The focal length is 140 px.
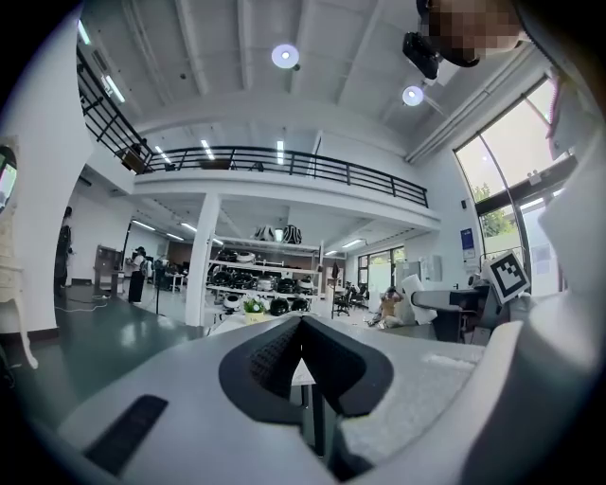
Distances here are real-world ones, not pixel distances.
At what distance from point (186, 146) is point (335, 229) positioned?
7409 mm

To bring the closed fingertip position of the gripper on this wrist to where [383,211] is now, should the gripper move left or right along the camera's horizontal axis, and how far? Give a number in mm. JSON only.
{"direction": "right", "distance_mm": 1719}

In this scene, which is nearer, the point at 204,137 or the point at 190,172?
the point at 190,172

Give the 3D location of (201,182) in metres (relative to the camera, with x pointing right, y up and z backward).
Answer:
(-1.912, 1.163, -2.288)

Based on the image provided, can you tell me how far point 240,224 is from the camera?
4672 millimetres

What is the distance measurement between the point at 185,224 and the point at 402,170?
686.9cm

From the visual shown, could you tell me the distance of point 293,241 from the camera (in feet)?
8.170

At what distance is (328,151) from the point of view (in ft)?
10.878

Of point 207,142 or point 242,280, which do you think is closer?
point 242,280

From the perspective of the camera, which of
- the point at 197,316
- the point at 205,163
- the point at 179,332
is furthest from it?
the point at 205,163

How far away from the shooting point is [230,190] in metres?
2.341

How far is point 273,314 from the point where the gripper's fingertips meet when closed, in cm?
249.6

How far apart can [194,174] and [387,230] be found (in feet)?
17.208

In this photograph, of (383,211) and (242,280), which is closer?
(242,280)

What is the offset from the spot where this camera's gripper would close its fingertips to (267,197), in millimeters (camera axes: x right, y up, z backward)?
(-604, 855, -2299)

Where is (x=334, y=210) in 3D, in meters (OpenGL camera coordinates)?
(0.643, 0.629, -2.697)

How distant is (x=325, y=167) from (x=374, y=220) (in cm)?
167.6

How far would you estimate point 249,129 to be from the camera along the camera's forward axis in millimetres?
4461

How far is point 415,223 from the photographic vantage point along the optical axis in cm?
284.3

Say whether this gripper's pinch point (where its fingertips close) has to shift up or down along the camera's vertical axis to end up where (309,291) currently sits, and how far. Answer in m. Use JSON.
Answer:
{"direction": "down", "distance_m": 0.776}

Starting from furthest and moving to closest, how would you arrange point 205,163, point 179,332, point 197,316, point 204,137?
point 204,137
point 205,163
point 197,316
point 179,332

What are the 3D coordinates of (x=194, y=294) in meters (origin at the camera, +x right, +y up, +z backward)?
(-1.740, -0.832, -1.945)

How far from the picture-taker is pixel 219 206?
8.041 feet

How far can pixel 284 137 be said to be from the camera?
4859mm

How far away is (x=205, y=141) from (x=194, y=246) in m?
5.052

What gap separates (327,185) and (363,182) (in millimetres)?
1203

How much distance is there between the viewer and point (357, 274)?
591.9 cm
